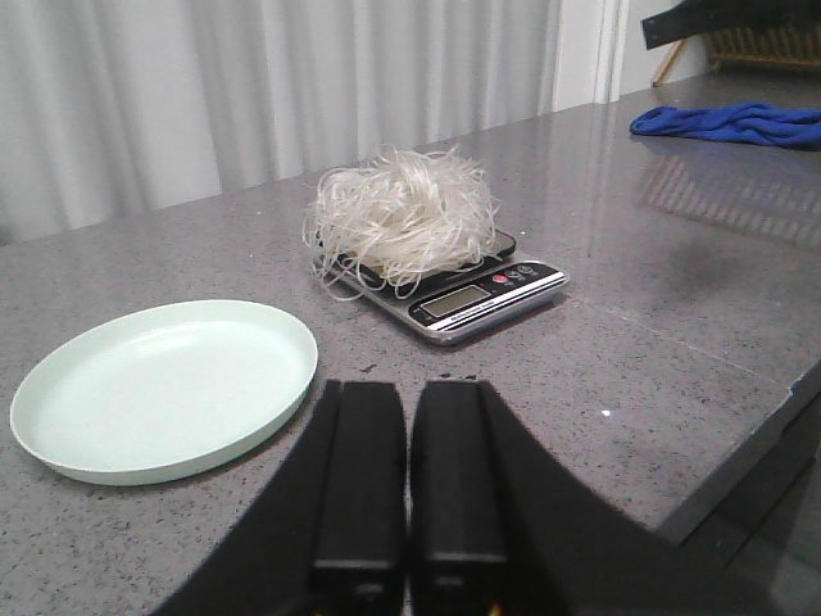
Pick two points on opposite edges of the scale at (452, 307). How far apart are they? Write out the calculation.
Actual size ≈ 15.2 cm
Opposite edges: (381, 309), (557, 269)
Apparent size = sqrt((557 - 381)^2 + (309 - 269)^2) = 180 px
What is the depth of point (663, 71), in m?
1.328
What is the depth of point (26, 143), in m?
0.684
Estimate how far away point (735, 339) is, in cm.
46.2
